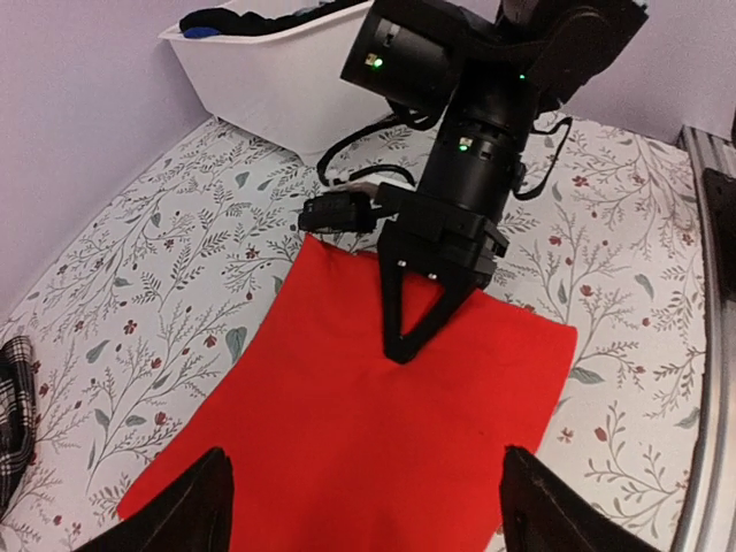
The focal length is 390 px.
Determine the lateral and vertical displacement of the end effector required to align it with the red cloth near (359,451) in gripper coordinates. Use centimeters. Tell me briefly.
You'd move 0.4 cm left and 11.1 cm down.

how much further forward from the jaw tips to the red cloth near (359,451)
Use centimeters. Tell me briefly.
About 9.4 cm, forward only.

